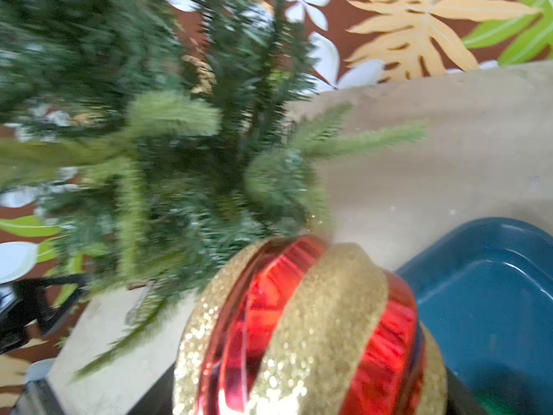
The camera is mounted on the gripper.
The estimated depth of point (x=296, y=298) from the camera is 63 mm.
The straight-line distance between the red bauble at (x=306, y=350) and point (x=483, y=213) is 337 mm.
Measured from the camera, the red bauble at (x=306, y=350) is 55 mm away.
Given point (x=134, y=47) and point (x=369, y=31), the farther one from the lens is point (x=369, y=31).
From where the picture was taken, point (x=38, y=10) is about 162 mm away.
The real-world distance between point (x=38, y=10) and point (x=58, y=366) is approximately 705 mm.
As far as I can tell, point (x=58, y=366) is 629 mm from the camera.
